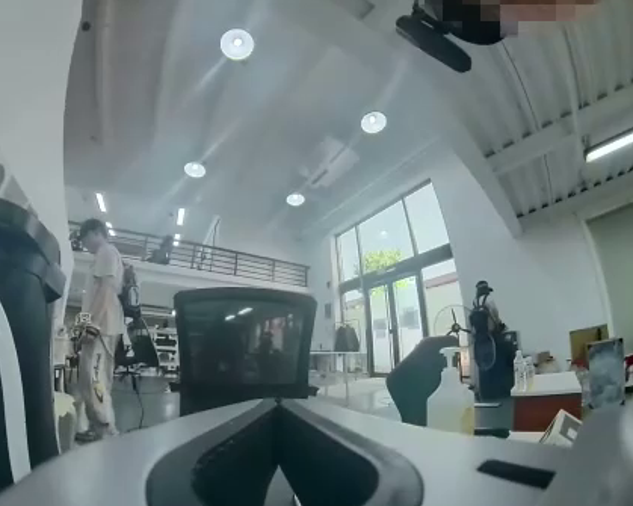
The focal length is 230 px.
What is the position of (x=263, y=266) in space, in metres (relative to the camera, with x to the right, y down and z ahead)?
(-1.577, 0.393, 6.663)

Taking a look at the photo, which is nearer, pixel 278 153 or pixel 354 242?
pixel 278 153

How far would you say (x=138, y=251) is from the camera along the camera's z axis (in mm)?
4857

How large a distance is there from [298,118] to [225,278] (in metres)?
4.24

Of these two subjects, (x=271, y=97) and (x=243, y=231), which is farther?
(x=243, y=231)

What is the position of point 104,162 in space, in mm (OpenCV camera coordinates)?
(-5119, -2494, 4159)

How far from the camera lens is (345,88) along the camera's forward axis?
3912mm

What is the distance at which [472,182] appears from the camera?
13.413 feet

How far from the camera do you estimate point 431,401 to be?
0.36 meters

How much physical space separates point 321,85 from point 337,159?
5.670 ft

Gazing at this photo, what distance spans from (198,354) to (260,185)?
18.797 feet

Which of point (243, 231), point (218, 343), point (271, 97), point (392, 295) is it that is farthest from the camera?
point (243, 231)

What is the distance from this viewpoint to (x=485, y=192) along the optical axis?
2403 millimetres

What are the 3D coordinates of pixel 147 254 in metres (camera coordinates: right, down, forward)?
(-4.355, -0.077, 4.962)

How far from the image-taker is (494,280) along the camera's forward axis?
3498mm

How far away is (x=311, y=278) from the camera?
749.2 cm

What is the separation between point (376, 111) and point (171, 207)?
5.66 meters

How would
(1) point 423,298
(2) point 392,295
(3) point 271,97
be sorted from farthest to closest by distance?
(2) point 392,295, (1) point 423,298, (3) point 271,97

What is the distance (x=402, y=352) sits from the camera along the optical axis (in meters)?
4.95

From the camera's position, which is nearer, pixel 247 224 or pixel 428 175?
pixel 428 175

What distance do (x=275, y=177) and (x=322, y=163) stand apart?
1231 mm

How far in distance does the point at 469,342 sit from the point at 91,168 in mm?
9040

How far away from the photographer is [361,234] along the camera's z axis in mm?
6663
